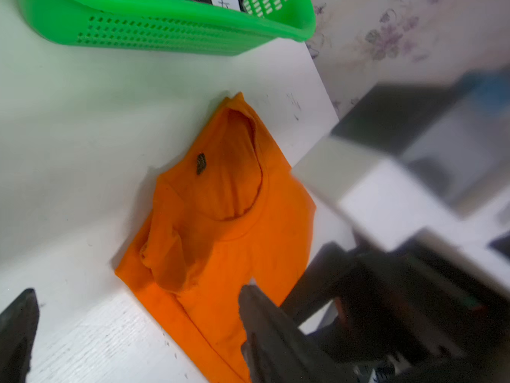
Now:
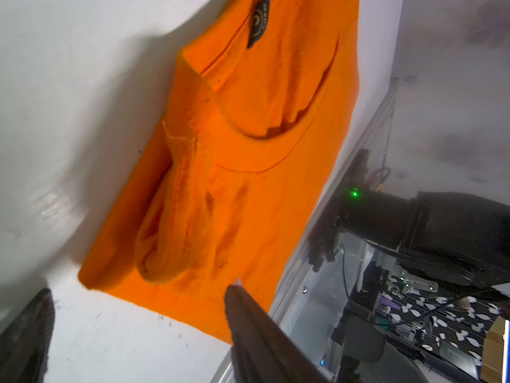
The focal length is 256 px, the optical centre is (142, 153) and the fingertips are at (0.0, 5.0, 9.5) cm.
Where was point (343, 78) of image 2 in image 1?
[283, 192]
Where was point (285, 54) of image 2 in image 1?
[225, 178]
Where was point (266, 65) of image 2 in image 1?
[213, 184]
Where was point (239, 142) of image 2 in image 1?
[203, 221]
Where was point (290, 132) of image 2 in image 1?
[241, 219]
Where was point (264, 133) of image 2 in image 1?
[222, 219]
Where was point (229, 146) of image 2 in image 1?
[195, 218]
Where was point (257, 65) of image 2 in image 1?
[206, 183]
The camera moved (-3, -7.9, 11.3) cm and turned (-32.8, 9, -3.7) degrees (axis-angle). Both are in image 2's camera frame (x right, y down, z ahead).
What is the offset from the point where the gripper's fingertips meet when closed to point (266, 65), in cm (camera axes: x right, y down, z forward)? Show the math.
Match in image 1: (213, 184)
Lens distortion: small
Corrected for the turn = (213, 184) rotated by (32.8, -9, 3.7) degrees = (178, 34)
Disparity in x = 178 − 266 = -88 px
Pixels from centre = 178 − 142 = 36 px
Depth = (focal length × move right − pixels from centre × move ahead) / disparity = (256 × (-3) − 36 × 11.3) / (-88) = (-768 − 406.8) / (-88) = -1174.8 / (-88) = 13.3 cm
Right of the camera ≈ 6.5 cm
Down from the camera ≈ -4.3 cm
From the fingertips = (right, down, depth) − fingertips = (6.5, -4.3, 13.3) − (0.0, 5.0, 9.5) = (6.5, -9.3, 3.8) cm
Is that point where the fingertips would close? no
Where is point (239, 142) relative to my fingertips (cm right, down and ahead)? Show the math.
Match in image 1: (203, 221)
Lens distortion: small
Corrected for the turn = (203, 221) rotated by (32.8, -9, 3.7) degrees = (162, 73)
Disparity in x = 162 − 239 = -77 px
Pixels from centre = 162 − 142 = 20 px
Depth = (focal length × move right − pixels from centre × move ahead) / disparity = (256 × (-3) − 20 × 11.3) / (-77) = (-768 − 226) / (-77) = -994 / (-77) = 12.9 cm
Right of the camera = (x − centre x) × depth / focal length = (239 − 142) × 12.9 / 256 = 4.9 cm
Down from the camera = (y − centre y) × depth / focal length = (142 − 153) × 12.9 / 256 = -0.6 cm
From the fingertips = (right, down, depth) − fingertips = (4.9, -0.6, 12.9) − (0.0, 5.0, 9.5) = (4.9, -5.6, 3.4) cm
Is that point where the fingertips would close? no
